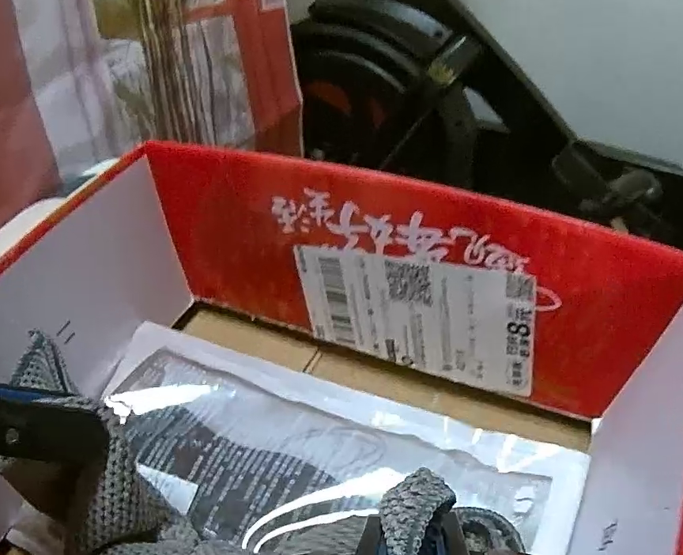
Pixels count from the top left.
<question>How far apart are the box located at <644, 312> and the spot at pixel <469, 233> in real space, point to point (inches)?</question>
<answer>3.4 inches</answer>
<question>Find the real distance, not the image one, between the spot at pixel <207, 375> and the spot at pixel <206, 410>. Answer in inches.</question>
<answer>Close to 0.9 inches.</answer>
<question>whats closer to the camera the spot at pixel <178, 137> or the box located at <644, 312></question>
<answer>The box located at <644, 312>.</answer>
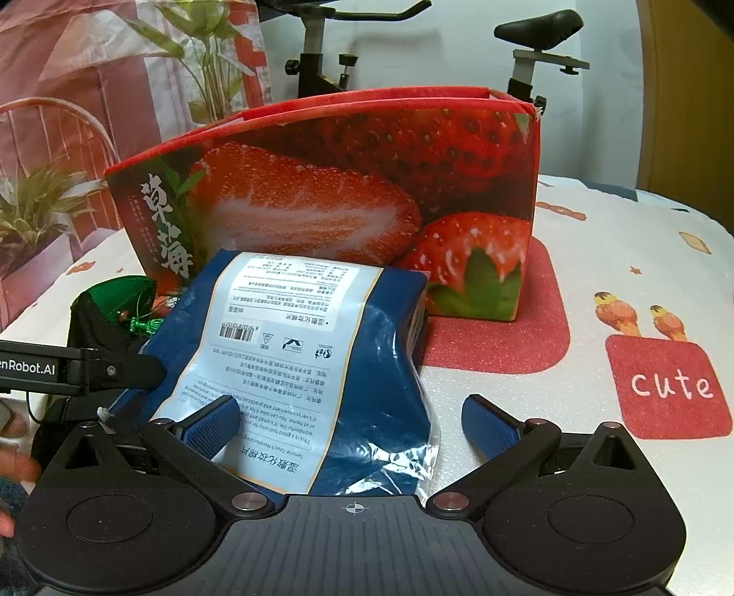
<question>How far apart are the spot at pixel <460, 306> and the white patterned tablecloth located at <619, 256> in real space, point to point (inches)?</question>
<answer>7.3 inches</answer>
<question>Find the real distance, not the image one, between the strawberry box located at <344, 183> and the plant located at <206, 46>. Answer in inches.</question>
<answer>Close to 28.6 inches.</answer>
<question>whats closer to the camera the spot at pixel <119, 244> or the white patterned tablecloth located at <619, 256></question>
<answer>The white patterned tablecloth located at <619, 256>.</answer>
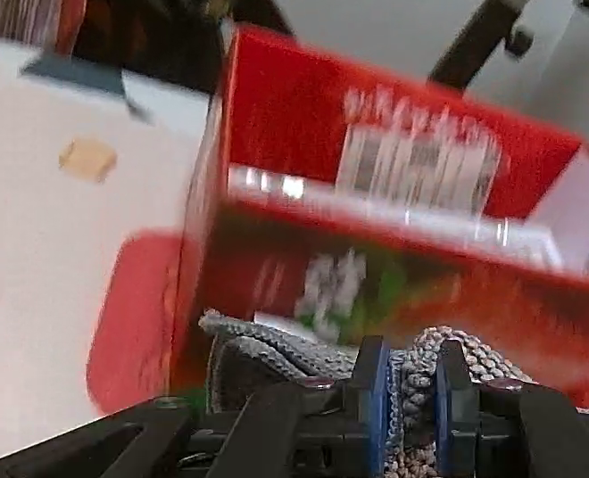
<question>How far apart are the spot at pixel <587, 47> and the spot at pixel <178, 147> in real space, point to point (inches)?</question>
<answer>38.1 inches</answer>
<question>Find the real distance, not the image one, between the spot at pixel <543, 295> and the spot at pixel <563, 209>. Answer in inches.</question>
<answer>Close to 9.0 inches.</answer>
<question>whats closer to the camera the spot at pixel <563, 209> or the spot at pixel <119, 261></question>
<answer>The spot at pixel <119, 261>.</answer>
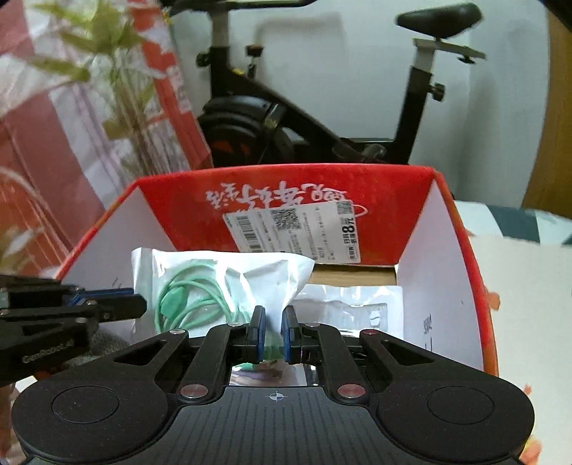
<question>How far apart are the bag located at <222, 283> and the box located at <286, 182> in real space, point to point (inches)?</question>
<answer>4.0 inches</answer>
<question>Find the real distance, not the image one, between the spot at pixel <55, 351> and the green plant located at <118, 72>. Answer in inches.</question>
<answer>Close to 24.4 inches.</answer>
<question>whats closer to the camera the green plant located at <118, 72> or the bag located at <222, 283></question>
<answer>The bag.</answer>
